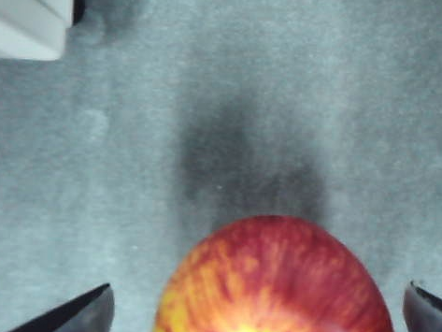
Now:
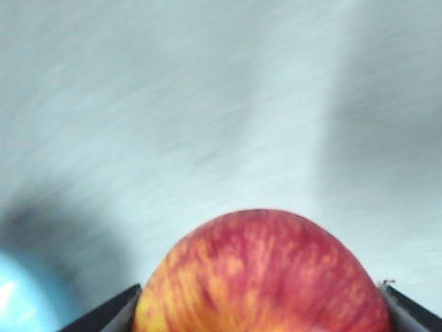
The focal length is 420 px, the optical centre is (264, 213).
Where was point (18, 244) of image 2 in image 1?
out of view
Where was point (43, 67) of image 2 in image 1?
out of view
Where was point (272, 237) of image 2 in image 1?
moved
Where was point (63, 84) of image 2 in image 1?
out of view
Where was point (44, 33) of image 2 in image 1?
out of view
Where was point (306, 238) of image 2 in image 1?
moved
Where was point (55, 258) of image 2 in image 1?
out of view
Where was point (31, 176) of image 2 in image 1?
out of view
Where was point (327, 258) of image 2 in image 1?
moved
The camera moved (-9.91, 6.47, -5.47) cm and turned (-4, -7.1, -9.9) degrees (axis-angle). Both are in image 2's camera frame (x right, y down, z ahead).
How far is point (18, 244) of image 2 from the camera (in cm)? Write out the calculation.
Same point in image 1: out of view, so can't triangulate
Depth: about 29.6 cm
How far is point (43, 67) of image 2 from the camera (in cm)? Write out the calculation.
Same point in image 1: out of view, so can't triangulate
Depth: about 27.8 cm
